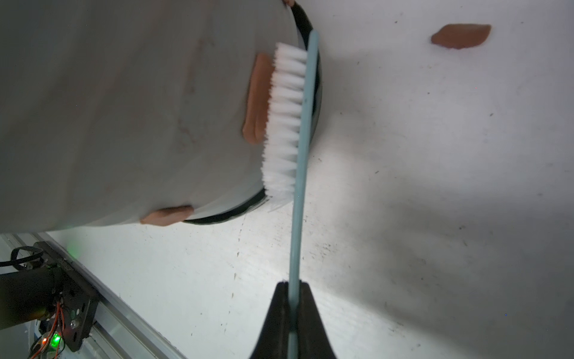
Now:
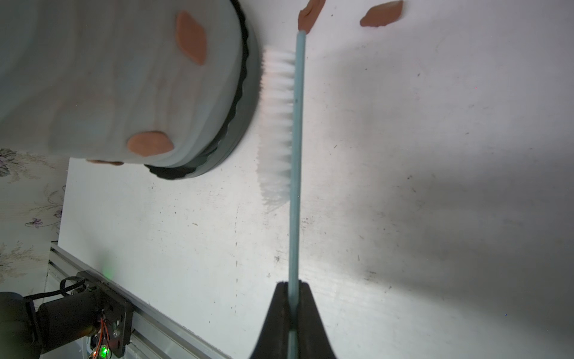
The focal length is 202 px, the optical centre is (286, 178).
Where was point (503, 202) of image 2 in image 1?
[569, 282]
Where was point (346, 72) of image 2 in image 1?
[403, 91]
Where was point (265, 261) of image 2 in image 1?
[271, 282]
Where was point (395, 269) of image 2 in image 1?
[428, 326]
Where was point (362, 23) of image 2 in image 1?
[433, 40]
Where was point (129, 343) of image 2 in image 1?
[88, 336]
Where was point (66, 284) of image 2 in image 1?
[19, 255]
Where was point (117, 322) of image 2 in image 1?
[78, 311]
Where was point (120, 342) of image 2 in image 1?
[77, 334]
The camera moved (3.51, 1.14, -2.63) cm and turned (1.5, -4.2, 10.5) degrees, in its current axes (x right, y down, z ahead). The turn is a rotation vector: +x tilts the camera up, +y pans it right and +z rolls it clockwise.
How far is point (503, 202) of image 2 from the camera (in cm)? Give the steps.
Same point in image 1: (569, 282)
Lens distortion: small, but non-square pixels can throw off triangulation
Depth ≈ 12.1 cm
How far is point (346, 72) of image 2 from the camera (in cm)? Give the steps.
Same point in image 1: (403, 91)
Lens distortion: small, but non-square pixels can throw off triangulation
Depth ≈ 17.2 cm
